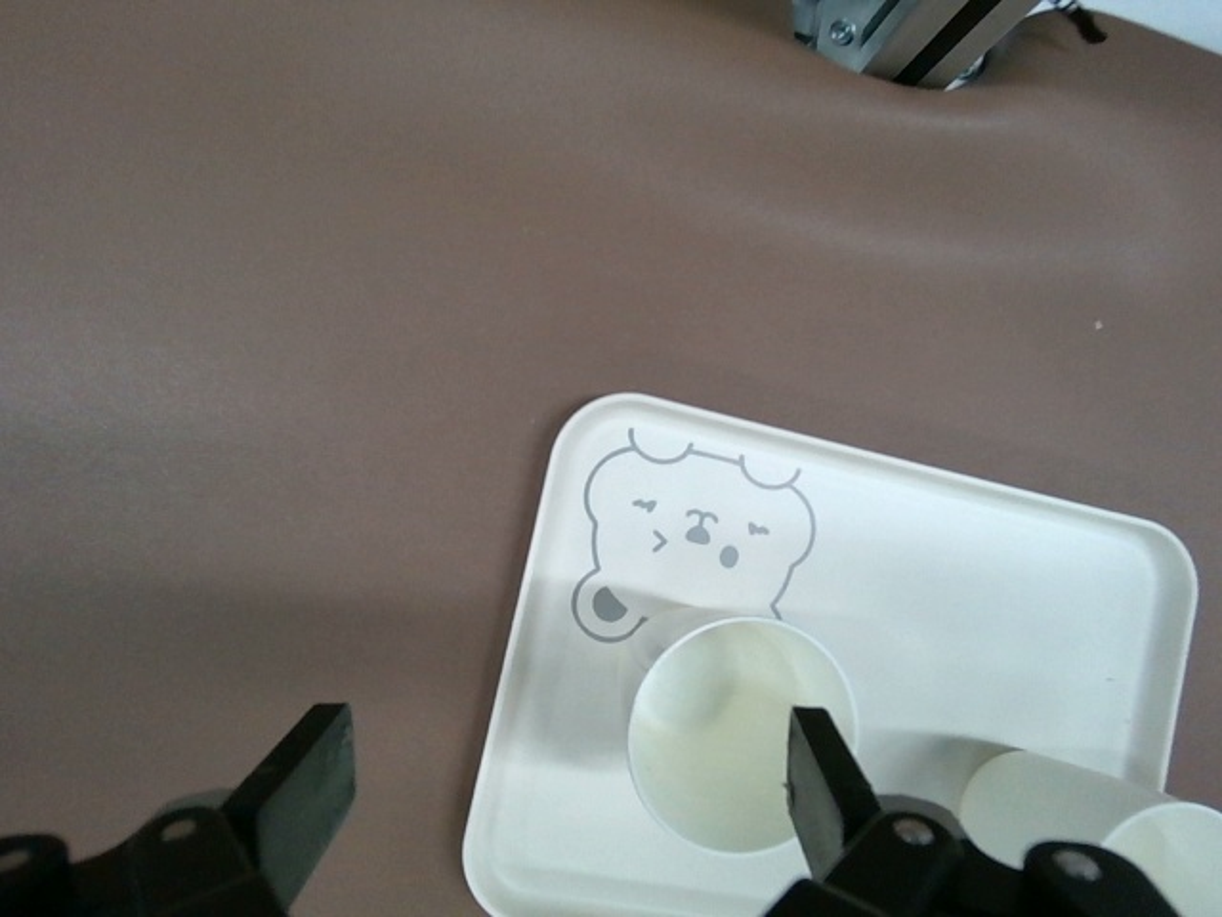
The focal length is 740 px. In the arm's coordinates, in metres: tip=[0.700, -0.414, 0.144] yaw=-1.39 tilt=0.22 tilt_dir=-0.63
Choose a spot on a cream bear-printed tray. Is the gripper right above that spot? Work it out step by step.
Cream bear-printed tray: at (990, 616)
Where the gripper would land: (538, 639)
Error right in the picture ≈ 0.206 m
Error up in the picture ≈ 0.001 m
Picture right, in the arm's axes = (cos(yaw), sin(yaw)) = (cos(-1.39), sin(-1.39)) = (0.180, -0.984)
Picture up, in the arm's axes = (-sin(yaw), cos(yaw)) = (0.984, 0.180)
Move = error right * picture right + error up * picture up = 0.206 * (0.180, -0.984) + 0.001 * (0.984, 0.180) = (0.038, -0.203) m
New position = tip + move = (0.700, -0.414) + (0.038, -0.203) = (0.738, -0.617) m
Length of the move = sqrt(0.038^2 + (-0.203)^2) = 0.207 m
Lined up (within 0.02 m)? 0.207 >= 0.02, so no
